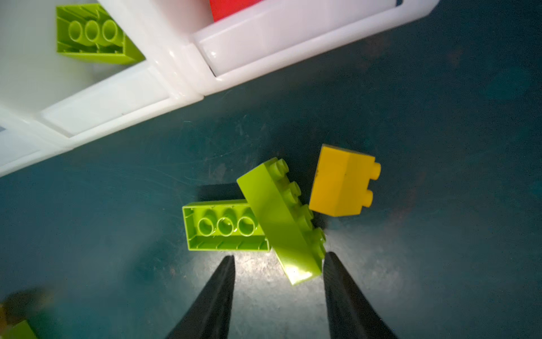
Query: With the green brick at (221, 224) as the reference, is the yellow lego at (345, 168) to its left or right in the image? Format: JSON
Result: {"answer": "right"}
Query: Which direction on screen, down or up, brings the green lego at (296, 240) to the yellow lego at (345, 168)? Format: JSON
Result: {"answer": "up"}
Query: For moving the yellow lego at (345, 168) to the green brick at (221, 224), state the direction in the image: up or down. Format: JSON
Result: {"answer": "down"}
